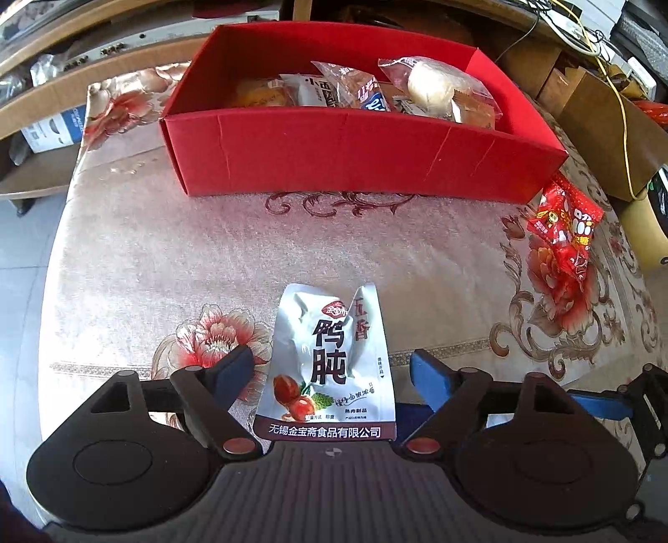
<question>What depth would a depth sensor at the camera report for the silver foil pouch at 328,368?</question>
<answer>5.6 inches from the camera.</answer>
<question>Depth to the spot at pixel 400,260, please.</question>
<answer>Estimated at 7.7 inches.</answer>
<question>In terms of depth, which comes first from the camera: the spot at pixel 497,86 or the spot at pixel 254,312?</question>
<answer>Pretty sure it's the spot at pixel 254,312.</answer>
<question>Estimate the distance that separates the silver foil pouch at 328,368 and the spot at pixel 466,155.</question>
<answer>That's roughly 6.2 inches.</answer>
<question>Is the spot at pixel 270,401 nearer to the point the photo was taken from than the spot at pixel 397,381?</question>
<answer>Yes.</answer>
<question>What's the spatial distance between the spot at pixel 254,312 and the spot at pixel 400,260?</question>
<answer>Approximately 3.8 inches.</answer>
